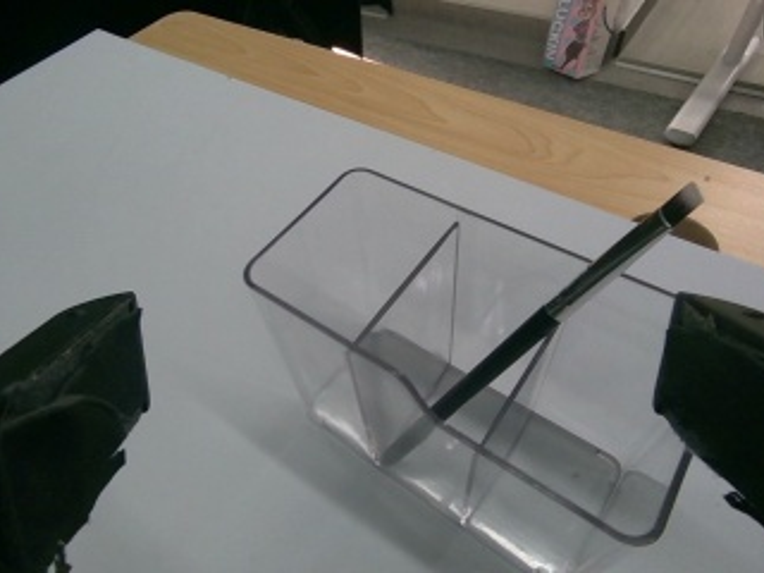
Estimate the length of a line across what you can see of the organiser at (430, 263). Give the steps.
Physical size ≈ 12.4 cm
Edge pixels: (250, 285), (686, 466)
Apparent size = √((686 − 250)² + (466 − 285)²) = 472 px
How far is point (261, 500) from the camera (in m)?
0.218
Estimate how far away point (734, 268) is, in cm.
25.8
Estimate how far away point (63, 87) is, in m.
0.456
